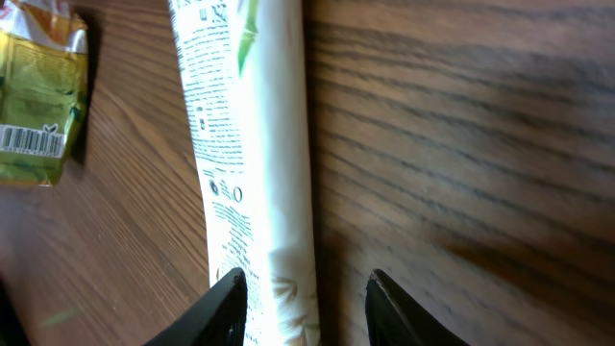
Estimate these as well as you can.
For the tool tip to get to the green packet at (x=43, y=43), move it 174 mm to the left, 63 mm up and 149 mm forward.
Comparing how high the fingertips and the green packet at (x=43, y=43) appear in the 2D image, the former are lower.
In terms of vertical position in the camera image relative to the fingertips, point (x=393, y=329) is further down.
